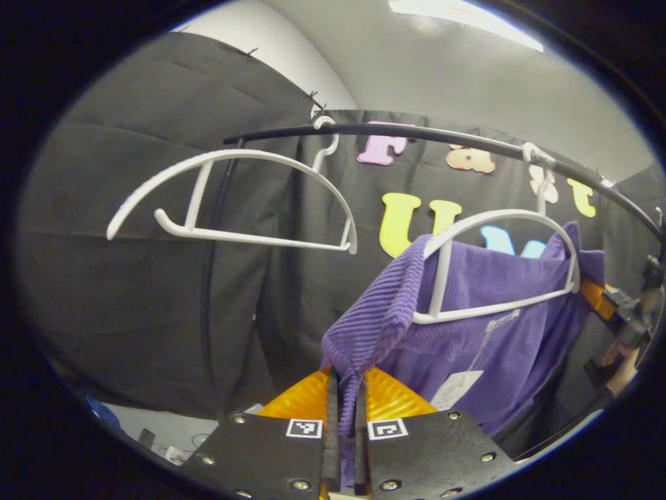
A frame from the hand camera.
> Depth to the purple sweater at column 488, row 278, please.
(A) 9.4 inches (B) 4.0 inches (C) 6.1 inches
C
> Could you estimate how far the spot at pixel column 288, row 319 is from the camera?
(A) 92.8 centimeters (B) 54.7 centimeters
A
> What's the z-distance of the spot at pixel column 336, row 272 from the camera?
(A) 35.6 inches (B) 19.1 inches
A
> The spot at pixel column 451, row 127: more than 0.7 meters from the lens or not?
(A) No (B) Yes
B
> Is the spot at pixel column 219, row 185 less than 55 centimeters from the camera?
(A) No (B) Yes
A
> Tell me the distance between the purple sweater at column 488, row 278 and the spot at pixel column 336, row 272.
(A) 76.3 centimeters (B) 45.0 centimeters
A
